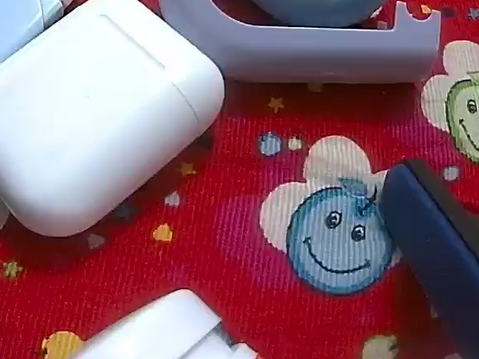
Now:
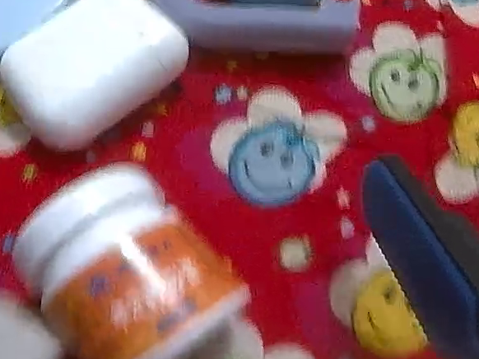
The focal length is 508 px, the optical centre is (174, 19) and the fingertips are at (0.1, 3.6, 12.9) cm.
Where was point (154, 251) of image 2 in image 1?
out of view
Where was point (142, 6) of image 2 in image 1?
[154, 24]
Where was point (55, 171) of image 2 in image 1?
[47, 266]
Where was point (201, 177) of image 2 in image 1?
[251, 263]
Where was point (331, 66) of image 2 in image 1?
[399, 98]
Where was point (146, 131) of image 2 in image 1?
[171, 201]
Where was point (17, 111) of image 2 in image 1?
out of view
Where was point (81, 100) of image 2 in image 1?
[80, 163]
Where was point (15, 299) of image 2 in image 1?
out of view
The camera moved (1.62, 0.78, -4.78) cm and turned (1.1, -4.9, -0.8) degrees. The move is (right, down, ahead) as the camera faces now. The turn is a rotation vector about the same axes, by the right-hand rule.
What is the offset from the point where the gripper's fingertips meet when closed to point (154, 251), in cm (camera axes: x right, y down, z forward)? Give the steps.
Match in image 1: out of view, so can't triangulate
Depth by eye ≈ 9.7 cm
Right of the camera ≈ -0.4 cm
Down from the camera ≈ 4.8 cm
Offset = (right, down, depth) − fingertips = (-0.4, 4.8, 9.7) − (0.1, 3.6, 12.9) = (-0.5, 1.2, -3.2) cm
Would closing now pinch that exact spot? maybe
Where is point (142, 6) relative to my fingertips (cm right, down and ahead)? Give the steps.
Match in image 1: (154, 24)
Lens distortion: small
Corrected for the turn = (154, 24) rotated by (-1.1, 4.9, 0.8) degrees = (197, 34)
Shift in x = 197 − 142 = 55 px
Pixels from centre = 197 − 174 = 23 px
Depth = (focal length × move right − pixels from centre × move ahead) / shift = (508 × 1.62 − 23 × (-4.78)) / 55 = (822.96 − (-109.94)) / 55 = 932.9 / 55 = 17.0 cm
Right of the camera = (x − centre x) × depth / focal length = (142 − 174) × 17.0 / 508 = -1.1 cm
Down from the camera = (y − centre y) × depth / focal length = (6 − 19) × 17.0 / 508 = -0.4 cm
Offset = (right, down, depth) − fingertips = (-1.1, -0.4, 17.0) − (0.1, 3.6, 12.9) = (-1.2, -4.0, 4.1) cm
Would closing now pinch that exact spot? no
